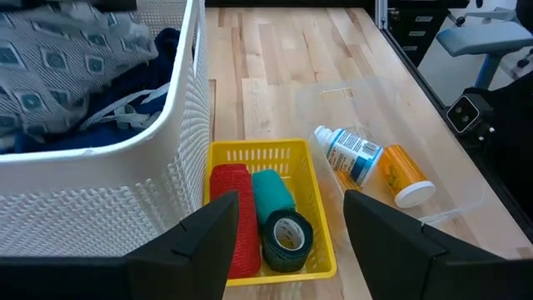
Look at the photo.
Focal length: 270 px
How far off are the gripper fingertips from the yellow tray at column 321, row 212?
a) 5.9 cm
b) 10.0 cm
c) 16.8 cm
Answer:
c
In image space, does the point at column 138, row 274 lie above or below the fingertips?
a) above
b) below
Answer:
b
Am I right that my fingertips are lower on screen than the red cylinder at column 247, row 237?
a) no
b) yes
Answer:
a
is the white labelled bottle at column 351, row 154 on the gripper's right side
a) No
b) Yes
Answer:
b
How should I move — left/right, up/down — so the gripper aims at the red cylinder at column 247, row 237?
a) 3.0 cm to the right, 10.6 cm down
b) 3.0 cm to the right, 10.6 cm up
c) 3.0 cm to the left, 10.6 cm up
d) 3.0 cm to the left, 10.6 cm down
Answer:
d
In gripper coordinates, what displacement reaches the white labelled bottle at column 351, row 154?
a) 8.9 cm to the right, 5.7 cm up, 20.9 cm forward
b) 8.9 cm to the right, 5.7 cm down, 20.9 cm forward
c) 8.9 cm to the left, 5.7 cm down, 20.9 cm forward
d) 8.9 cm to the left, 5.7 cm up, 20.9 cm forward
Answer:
b
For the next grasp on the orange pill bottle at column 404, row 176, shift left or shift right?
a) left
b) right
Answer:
b
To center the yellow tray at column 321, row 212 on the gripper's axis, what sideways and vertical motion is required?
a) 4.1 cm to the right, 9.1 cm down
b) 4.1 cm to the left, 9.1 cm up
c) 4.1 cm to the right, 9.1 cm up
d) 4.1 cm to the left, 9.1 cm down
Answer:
a
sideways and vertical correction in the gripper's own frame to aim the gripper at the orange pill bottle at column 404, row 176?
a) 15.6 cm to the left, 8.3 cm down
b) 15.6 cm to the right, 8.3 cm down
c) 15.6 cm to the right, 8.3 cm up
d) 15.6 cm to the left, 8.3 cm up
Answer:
b
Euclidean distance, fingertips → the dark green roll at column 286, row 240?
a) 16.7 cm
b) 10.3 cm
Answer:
a
